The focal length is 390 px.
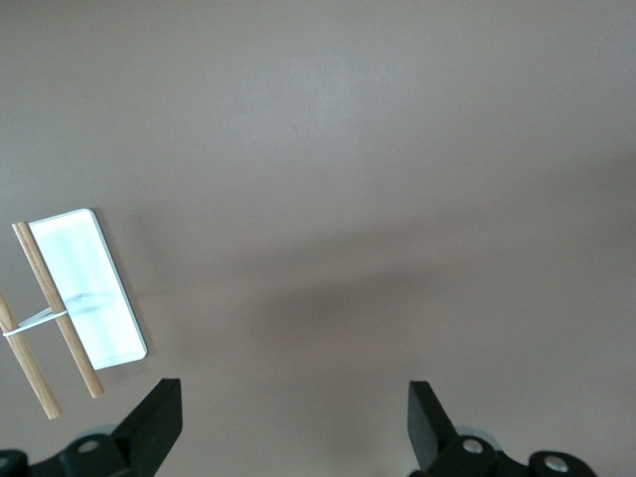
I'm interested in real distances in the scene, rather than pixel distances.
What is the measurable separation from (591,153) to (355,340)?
1.357 feet

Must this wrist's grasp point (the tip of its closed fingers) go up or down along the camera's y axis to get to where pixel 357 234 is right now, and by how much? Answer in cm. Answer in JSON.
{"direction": "up", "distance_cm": 7.5}

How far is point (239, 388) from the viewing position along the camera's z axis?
599 millimetres

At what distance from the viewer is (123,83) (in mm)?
510

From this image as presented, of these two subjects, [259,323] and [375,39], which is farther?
[259,323]

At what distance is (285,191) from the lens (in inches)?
20.97

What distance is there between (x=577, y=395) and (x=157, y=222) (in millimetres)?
679

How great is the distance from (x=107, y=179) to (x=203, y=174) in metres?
0.14

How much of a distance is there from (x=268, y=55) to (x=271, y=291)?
322 millimetres

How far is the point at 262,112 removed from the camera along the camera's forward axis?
512 millimetres

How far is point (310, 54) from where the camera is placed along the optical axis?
495mm

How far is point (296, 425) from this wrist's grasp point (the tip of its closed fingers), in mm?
501

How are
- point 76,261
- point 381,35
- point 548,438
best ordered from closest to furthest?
point 381,35 < point 76,261 < point 548,438

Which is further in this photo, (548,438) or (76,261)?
(548,438)

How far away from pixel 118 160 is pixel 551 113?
0.59 m

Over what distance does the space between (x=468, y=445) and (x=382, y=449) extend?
58.2cm

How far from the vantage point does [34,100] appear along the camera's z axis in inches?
20.41

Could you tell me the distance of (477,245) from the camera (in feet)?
1.77

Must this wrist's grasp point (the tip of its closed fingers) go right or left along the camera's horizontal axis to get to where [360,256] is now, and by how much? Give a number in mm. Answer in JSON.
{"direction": "right", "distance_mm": 66}

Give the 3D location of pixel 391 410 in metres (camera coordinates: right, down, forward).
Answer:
(0.109, 0.262, 0.598)

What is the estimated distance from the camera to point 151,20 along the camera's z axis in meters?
0.49

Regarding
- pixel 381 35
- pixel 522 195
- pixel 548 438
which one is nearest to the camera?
pixel 381 35

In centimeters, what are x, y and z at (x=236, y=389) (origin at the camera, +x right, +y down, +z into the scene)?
(-13.3, 22.8, 59.9)

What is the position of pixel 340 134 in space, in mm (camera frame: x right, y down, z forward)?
(26, -145, 515)

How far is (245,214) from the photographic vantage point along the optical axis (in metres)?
0.54

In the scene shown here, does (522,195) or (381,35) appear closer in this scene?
(381,35)

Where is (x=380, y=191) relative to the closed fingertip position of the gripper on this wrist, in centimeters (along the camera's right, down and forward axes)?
(9.1, -13.3, 36.4)
